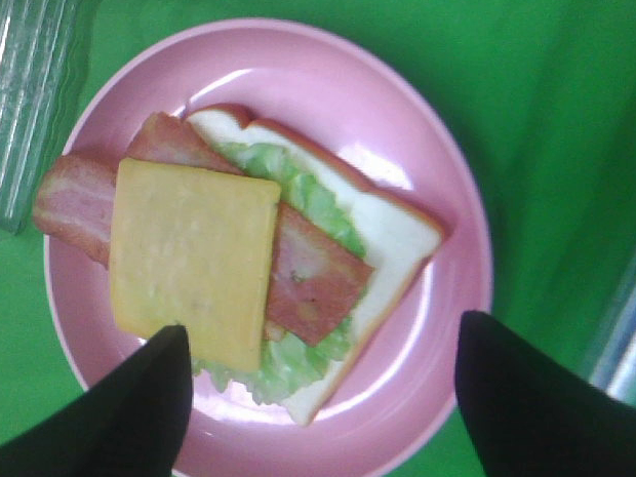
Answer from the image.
By my estimate, the spot at (334, 459) is 23.8 centimetres from the camera.
The camera sees the spot at (65, 88) at a depth of 27.6 centimetres.
Measured from the camera, the spot at (202, 463) is 25.1 centimetres away.
